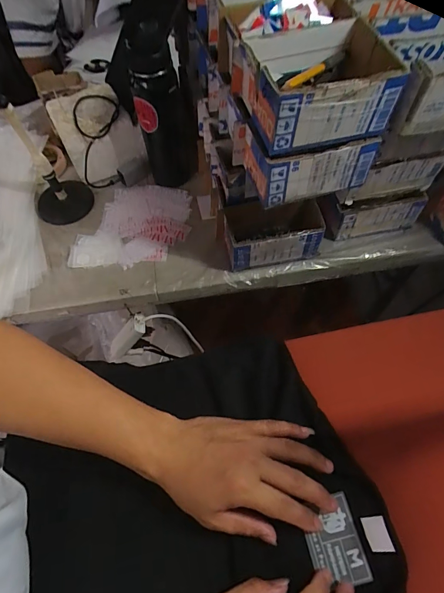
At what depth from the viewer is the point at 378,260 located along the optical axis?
648mm

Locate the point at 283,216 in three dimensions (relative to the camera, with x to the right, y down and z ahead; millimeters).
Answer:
(114, -147, 655)

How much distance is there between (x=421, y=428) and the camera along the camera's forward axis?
0.366m

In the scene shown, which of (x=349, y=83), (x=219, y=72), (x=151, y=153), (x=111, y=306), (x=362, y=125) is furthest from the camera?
(x=151, y=153)

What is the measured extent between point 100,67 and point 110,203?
0.549 meters

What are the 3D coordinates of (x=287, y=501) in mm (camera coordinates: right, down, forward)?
(57, 178, 309)

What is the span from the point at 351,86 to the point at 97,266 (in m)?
0.489

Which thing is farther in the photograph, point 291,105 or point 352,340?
point 352,340

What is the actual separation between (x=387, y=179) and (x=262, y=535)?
51.5 centimetres

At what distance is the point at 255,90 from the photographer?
42.0 cm

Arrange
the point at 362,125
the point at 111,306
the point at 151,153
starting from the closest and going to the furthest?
1. the point at 362,125
2. the point at 111,306
3. the point at 151,153

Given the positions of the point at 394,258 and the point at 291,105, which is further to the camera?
the point at 394,258

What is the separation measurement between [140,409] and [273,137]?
326mm

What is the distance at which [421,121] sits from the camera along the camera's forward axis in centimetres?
42.2

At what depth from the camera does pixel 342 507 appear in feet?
1.079

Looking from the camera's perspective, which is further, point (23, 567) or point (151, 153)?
point (151, 153)

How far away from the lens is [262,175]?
45.5 cm

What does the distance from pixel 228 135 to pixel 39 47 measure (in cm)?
123.8

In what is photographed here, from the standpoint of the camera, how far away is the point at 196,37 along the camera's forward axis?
0.603m

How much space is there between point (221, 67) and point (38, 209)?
0.461 metres

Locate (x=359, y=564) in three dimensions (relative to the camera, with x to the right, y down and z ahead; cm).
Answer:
(11.8, 23.1, 30.7)

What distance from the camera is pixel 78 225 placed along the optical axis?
712mm

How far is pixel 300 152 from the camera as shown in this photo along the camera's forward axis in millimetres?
431
